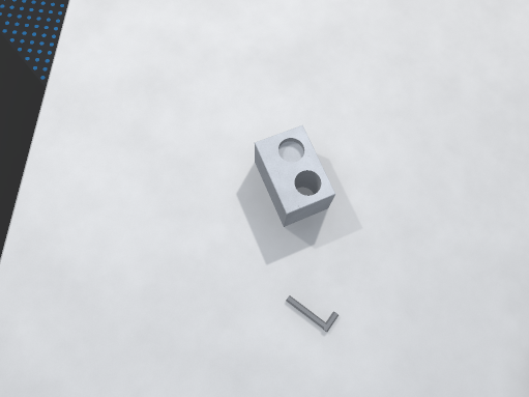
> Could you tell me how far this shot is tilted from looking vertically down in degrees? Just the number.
17
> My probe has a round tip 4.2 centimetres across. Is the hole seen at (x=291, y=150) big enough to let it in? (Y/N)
N
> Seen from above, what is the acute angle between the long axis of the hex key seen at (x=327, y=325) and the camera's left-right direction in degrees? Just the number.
38
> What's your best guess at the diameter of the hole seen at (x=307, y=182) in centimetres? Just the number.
2.2
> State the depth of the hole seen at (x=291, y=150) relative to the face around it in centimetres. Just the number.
0.7
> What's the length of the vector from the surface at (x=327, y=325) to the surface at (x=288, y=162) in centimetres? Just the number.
13.9
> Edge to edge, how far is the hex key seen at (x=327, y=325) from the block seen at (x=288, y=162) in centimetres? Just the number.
6.0
